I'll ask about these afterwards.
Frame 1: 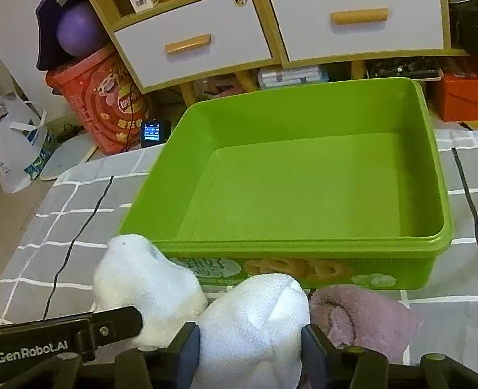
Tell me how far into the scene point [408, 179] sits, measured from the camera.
12.6 inches
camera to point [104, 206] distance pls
17.5 inches
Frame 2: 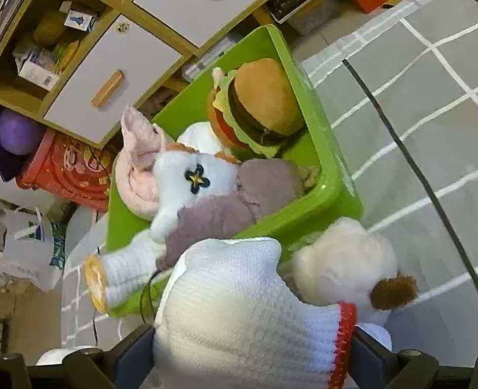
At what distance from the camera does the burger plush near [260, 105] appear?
11.2 inches
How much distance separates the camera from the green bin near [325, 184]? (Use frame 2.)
8.4 inches
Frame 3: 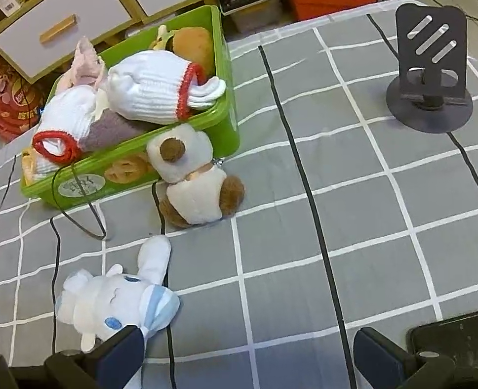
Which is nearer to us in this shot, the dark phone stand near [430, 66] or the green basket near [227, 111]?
the dark phone stand
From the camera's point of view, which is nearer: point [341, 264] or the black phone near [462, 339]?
the black phone near [462, 339]
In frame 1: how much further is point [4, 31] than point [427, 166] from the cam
36.8 inches
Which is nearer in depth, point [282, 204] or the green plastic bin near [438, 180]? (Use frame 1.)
the green plastic bin near [438, 180]
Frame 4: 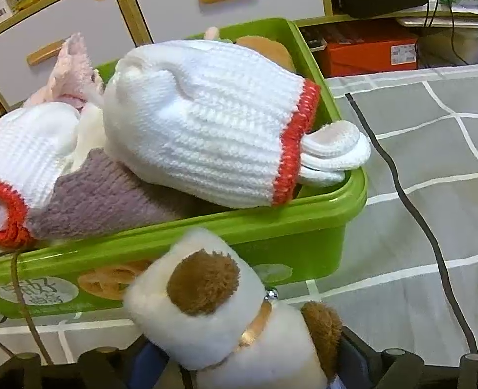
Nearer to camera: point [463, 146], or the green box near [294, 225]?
the green box near [294, 225]
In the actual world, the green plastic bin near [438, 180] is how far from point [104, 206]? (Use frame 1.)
14.8 inches
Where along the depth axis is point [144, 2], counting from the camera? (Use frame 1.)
31.6 inches
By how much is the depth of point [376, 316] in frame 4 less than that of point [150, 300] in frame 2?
5.1 inches
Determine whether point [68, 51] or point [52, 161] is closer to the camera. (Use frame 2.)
point [68, 51]
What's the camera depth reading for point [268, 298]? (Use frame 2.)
4.6 inches
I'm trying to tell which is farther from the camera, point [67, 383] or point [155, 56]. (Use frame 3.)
point [155, 56]
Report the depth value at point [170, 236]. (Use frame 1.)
14.0 inches
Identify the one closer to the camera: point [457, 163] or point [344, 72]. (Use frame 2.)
point [457, 163]
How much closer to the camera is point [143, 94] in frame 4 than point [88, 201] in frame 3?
11.3 inches
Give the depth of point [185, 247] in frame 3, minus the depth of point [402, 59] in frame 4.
-17.7 inches
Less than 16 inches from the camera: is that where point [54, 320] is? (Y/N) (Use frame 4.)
Y
